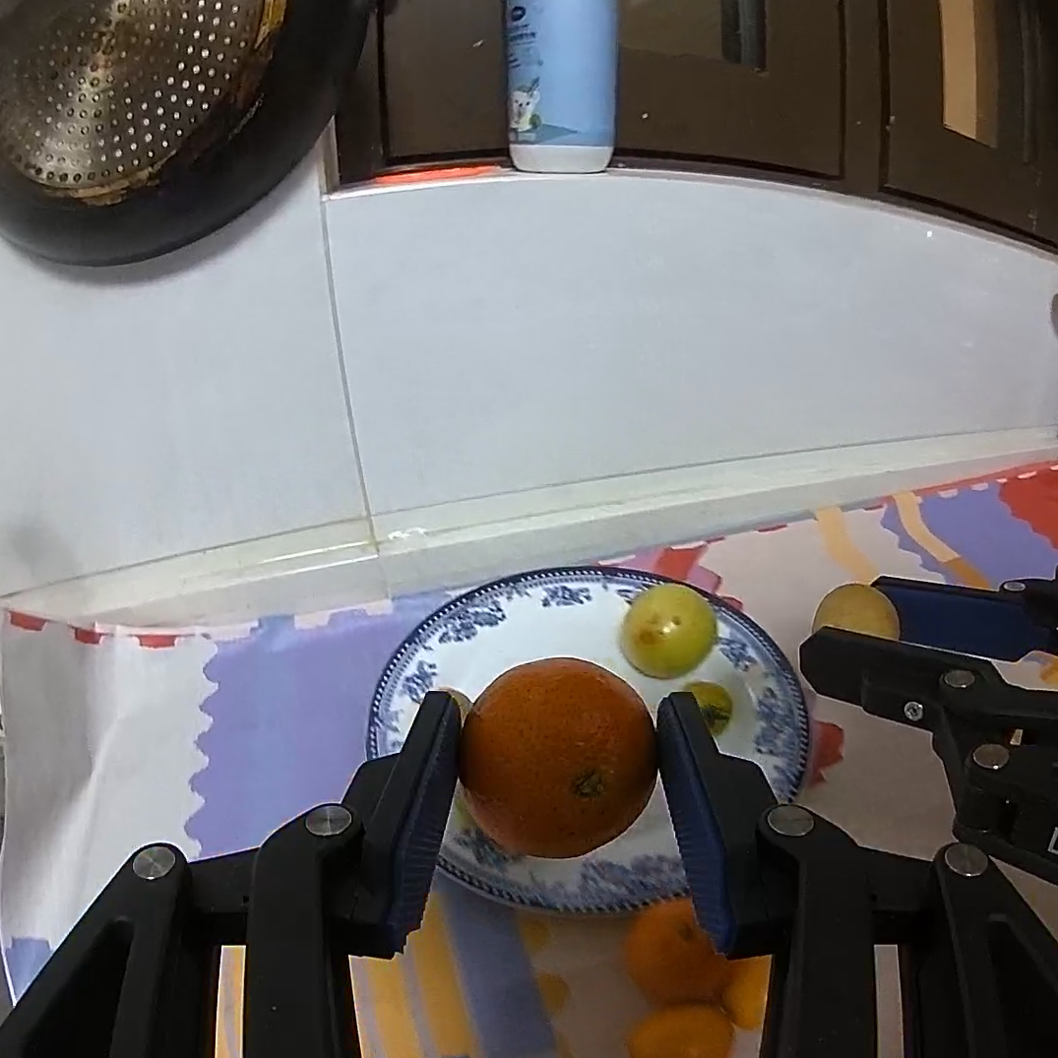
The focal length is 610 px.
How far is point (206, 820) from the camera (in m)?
0.238
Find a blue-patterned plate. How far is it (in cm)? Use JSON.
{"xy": [518, 620], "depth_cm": 35.0}
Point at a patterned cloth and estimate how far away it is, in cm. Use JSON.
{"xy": [196, 739], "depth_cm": 27.7}
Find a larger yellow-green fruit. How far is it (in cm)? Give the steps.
Position in the image: (671, 624)
Edges: (632, 666), (702, 595)
Span in pixels = √((702 - 632)² + (666 - 595)²) = 100 px
Real span ≈ 5.0 cm
Depth = focal length · real span / span in pixels = 610 · 5.0 / 100 = 30.5 cm
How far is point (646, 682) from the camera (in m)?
0.314
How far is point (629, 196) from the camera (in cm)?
28.2
